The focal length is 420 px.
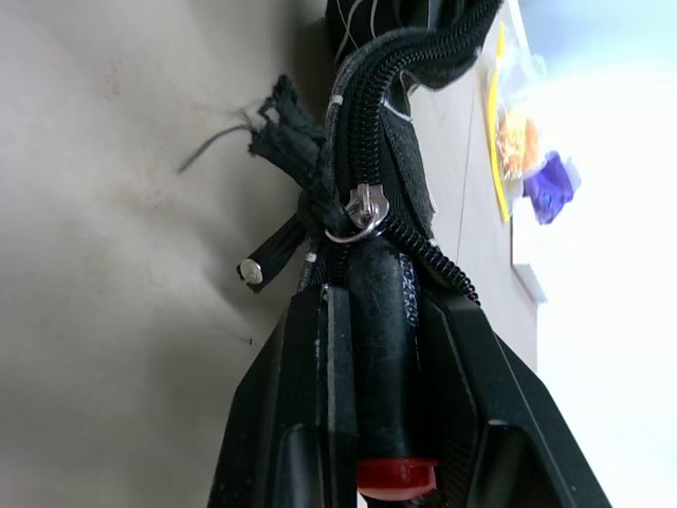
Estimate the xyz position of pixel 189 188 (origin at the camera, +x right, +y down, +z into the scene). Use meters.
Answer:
(-0.044, -0.020, 0.128)

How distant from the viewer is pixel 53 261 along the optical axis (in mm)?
94

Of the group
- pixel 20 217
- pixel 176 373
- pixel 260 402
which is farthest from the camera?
pixel 176 373

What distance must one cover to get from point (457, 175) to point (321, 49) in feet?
0.69

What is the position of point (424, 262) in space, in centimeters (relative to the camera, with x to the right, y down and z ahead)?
(1.9, 0.2, 8.7)

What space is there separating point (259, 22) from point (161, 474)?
6.32 inches

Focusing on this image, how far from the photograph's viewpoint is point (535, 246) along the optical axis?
0.56 metres

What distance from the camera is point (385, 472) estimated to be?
0.07 meters

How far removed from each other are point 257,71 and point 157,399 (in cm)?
12.1

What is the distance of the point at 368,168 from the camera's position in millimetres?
93

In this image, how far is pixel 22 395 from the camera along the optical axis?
0.09m

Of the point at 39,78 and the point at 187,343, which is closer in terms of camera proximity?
the point at 39,78

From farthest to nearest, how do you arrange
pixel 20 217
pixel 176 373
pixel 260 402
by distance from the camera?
pixel 176 373 > pixel 20 217 > pixel 260 402

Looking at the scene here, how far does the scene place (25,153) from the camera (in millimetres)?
92

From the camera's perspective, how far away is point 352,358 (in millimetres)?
76

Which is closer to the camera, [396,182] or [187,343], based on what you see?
[396,182]

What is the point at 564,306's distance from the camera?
0.65 meters

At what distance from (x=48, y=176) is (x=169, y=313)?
46 millimetres

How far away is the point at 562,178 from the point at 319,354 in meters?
0.68

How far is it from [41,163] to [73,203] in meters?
0.01

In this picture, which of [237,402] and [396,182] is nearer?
[237,402]

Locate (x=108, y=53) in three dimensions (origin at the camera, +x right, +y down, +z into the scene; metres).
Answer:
(-0.061, -0.054, 0.111)

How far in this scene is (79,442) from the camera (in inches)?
3.71
